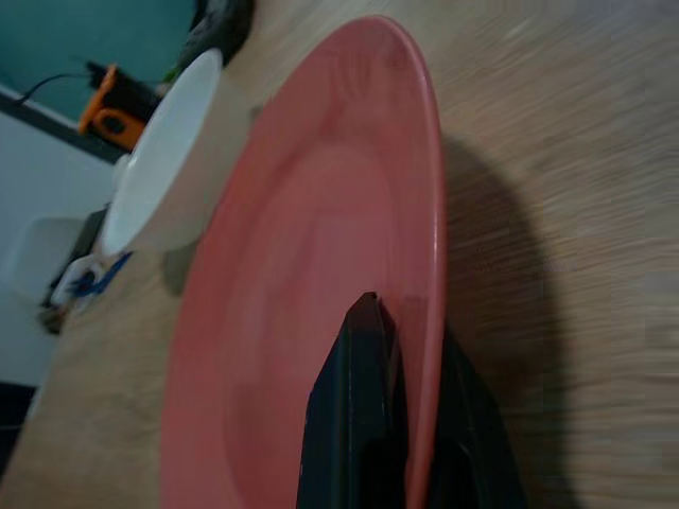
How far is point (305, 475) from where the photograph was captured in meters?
0.063

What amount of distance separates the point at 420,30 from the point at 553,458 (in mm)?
179

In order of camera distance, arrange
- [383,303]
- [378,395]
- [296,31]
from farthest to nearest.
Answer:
[296,31], [383,303], [378,395]

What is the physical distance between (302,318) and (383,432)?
92mm

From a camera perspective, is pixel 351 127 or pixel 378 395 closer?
pixel 378 395

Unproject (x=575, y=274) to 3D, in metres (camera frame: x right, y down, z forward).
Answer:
(0.055, 0.006, 0.101)

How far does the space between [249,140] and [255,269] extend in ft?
0.213

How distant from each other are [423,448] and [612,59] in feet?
0.370

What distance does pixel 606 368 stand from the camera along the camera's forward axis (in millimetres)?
89

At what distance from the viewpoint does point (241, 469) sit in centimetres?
15.3

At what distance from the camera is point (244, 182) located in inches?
8.65

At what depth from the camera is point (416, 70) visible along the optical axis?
0.082 meters

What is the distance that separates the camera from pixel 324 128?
0.551 feet

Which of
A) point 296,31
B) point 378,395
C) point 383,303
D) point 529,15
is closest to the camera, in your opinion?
point 378,395

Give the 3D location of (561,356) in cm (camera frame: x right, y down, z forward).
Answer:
(5.0, 2.4, 9.6)

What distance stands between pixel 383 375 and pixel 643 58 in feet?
0.339

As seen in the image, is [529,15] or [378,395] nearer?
[378,395]

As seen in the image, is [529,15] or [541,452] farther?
[529,15]

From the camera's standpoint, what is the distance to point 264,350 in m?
0.171

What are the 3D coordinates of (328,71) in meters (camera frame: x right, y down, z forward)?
(-0.004, -0.062, 0.150)

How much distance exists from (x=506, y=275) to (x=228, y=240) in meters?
0.154

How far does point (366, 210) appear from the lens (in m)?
0.138

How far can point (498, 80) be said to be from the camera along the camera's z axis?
14.4 centimetres
